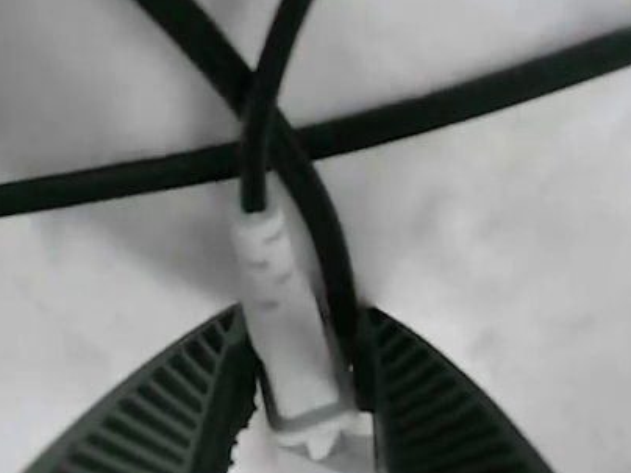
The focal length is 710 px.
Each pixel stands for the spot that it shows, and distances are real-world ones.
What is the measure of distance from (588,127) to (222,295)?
0.069 metres

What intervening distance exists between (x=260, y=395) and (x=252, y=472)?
0.197 feet

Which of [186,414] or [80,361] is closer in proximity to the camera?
[186,414]

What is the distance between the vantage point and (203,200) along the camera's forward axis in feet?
0.380

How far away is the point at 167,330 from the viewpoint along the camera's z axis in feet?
0.457

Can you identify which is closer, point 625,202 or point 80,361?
point 625,202

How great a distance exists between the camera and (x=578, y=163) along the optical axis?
0.104m

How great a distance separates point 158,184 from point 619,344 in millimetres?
85

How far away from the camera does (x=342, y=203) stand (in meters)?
0.117

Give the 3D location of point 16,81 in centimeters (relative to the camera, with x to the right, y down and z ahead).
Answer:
(-4.5, -2.3, 10.5)

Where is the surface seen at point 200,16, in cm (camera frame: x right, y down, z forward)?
(-1.6, -3.0, 9.4)

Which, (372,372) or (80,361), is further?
(80,361)

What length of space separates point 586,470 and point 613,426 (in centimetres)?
1.7

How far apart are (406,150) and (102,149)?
48 mm

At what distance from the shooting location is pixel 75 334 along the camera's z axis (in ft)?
0.475

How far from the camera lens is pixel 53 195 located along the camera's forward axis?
0.385ft

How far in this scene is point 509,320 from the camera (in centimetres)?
12.9

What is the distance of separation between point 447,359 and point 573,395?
0.046m

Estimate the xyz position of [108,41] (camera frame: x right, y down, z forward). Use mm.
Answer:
(-29, -28, 98)

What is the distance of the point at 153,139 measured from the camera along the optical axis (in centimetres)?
10.9

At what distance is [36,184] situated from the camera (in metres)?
0.117
